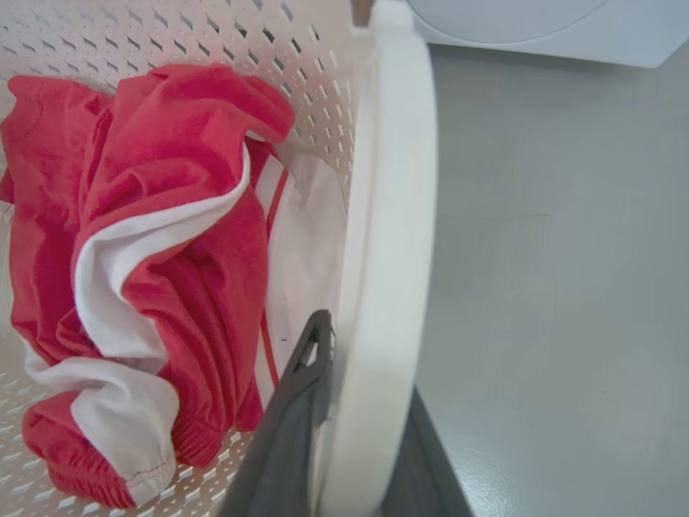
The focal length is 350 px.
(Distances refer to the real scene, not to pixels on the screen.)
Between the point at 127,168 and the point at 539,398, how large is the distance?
0.743 feet

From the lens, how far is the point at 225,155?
0.416ft

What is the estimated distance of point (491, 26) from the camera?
19.3cm

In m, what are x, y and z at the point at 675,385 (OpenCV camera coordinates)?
(0.177, 0.068, 0.184)

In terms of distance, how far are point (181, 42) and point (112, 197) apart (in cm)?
7.1

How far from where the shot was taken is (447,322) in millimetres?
198

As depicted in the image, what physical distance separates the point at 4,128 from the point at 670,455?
407 millimetres

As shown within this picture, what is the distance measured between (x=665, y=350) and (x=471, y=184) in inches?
5.36

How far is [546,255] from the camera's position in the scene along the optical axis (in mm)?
194

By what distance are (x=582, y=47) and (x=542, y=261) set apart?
0.121 m

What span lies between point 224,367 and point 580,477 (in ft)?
0.650

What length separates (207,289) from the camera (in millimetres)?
145

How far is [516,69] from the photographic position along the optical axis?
0.199 meters

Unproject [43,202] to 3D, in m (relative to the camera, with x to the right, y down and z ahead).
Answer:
(-0.164, -0.030, 0.185)

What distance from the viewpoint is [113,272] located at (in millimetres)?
122

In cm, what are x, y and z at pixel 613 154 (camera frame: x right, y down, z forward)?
(14.7, -5.7, 19.1)

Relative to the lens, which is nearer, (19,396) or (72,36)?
(72,36)

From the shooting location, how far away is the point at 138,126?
127 mm

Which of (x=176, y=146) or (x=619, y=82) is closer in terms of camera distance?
(x=176, y=146)

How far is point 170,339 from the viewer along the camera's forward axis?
13.1 cm

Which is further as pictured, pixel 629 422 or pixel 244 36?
pixel 629 422
